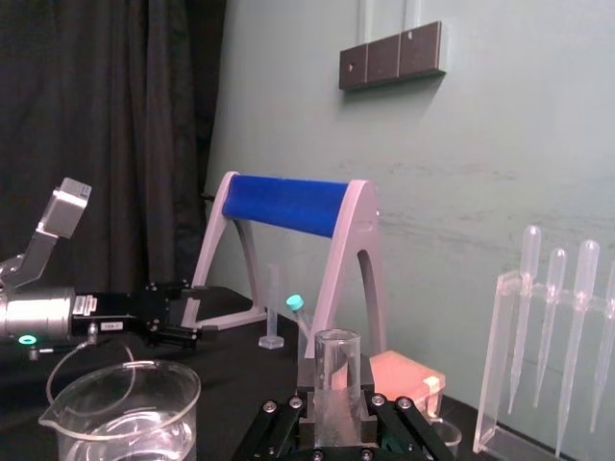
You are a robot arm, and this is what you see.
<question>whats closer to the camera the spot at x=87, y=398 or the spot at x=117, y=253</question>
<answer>the spot at x=87, y=398</answer>
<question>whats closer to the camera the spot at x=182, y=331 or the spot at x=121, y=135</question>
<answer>the spot at x=182, y=331</answer>
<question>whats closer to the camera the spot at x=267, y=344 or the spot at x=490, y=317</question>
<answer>the spot at x=267, y=344</answer>
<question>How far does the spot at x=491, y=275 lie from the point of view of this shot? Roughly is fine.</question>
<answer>around 27 inches</answer>
